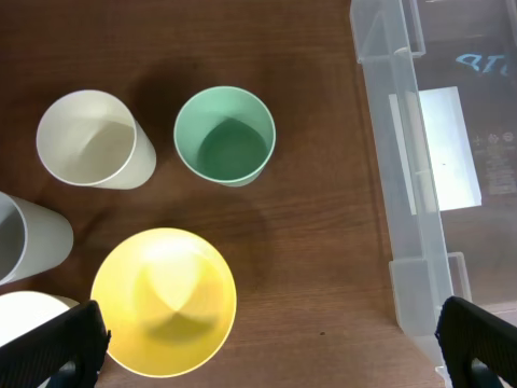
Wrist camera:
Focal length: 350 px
### After turning this image 90 degrees to the left, is the yellow bowl at 163,286 in the bottom or top half? Format: JSON
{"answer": "bottom"}

### Suppose the yellow bowl at 163,286 gets flicked horizontally so it leaves the picture as soon as possible. Does it go left or right? Format: JSON
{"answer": "left"}

